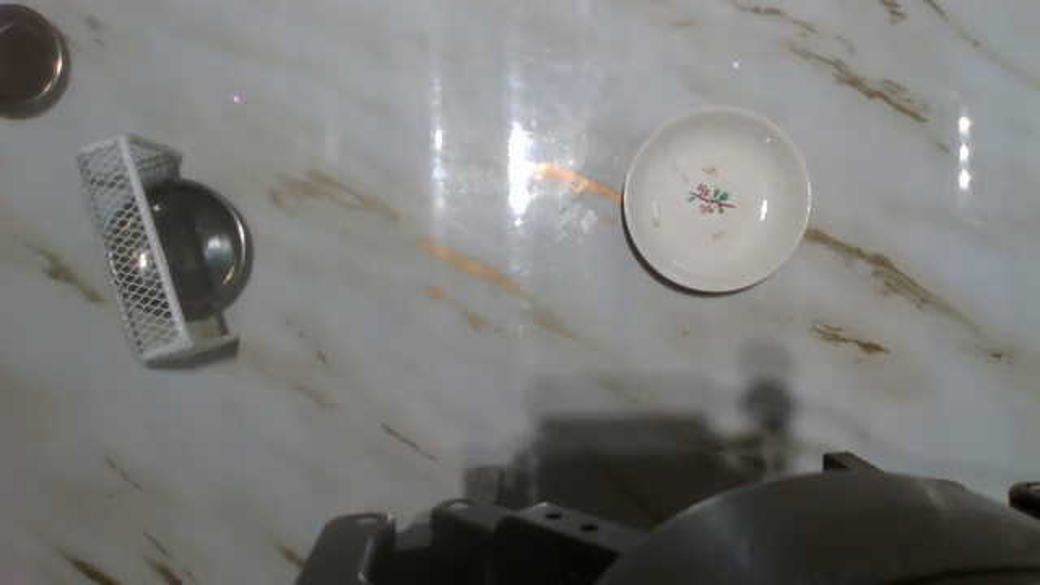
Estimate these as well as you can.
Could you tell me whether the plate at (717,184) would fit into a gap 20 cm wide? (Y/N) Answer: Y
